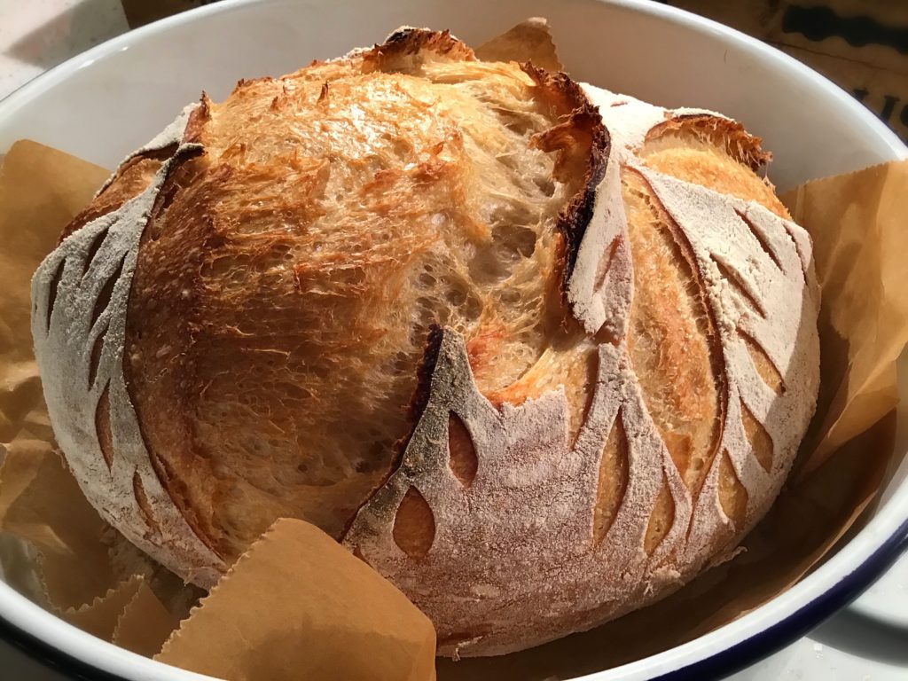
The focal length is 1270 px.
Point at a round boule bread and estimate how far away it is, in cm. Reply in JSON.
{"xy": [436, 334], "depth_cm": 32.7}
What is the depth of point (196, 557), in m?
0.361
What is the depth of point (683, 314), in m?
0.364
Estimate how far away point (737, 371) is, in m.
0.363
